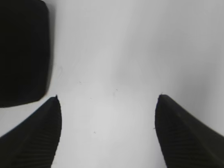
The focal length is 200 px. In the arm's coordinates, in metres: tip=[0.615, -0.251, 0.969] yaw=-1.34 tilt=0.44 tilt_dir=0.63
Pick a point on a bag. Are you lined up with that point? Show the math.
Bag: at (11, 45)
Where the gripper would land: (128, 85)
Offset right in the image ≈ -0.131 m
Offset up in the image ≈ 0.053 m
Image right, in the arm's axes = (cos(yaw), sin(yaw)) = (cos(-1.34), sin(-1.34)) = (0.229, -0.973)
Image up, in the arm's axes = (-sin(yaw), cos(yaw)) = (0.973, 0.229)
Move = offset right × image right + offset up × image up = -0.131 × (0.229, -0.973) + 0.053 × (0.973, 0.229) = (0.022, 0.140) m
Goal = tip + move = (0.615, -0.251) + (0.022, 0.140) = (0.637, -0.111) m
Distance to move = √(0.022² + 0.140²) = 0.142 m
Lined up (within 0.02 m)? 0.142 ≥ 0.02, so no
